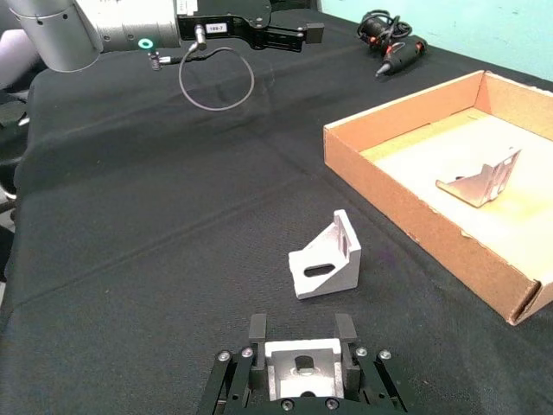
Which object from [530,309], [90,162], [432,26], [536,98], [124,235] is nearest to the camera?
[530,309]

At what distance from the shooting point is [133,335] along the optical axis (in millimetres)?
215

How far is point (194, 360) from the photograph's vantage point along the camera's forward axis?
199 mm

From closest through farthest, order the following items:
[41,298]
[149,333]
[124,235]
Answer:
1. [149,333]
2. [41,298]
3. [124,235]

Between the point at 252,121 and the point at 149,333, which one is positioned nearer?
the point at 149,333

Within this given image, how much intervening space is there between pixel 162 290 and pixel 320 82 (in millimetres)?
361

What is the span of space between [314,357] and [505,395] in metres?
0.11

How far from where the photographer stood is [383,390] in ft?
0.38

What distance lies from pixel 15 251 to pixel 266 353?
262mm

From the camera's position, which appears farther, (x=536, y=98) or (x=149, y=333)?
(x=536, y=98)

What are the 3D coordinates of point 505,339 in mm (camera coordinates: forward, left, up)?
(190, -130, -74)

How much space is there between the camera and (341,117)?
39.8 cm

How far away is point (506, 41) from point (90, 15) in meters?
0.78

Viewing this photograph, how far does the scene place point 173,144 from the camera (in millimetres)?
386

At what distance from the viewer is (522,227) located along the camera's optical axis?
0.25 meters

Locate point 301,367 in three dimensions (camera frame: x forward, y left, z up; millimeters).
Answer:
(145, -11, -68)

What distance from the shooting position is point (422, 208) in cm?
22.4

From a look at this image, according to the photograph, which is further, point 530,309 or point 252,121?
point 252,121

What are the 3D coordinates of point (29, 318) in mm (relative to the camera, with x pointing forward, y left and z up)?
(232, 170, -76)

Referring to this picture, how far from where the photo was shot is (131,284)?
0.24 m

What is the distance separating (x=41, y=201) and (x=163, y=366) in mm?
233

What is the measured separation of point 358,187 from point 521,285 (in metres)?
0.14

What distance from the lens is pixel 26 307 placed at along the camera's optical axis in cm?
24.0
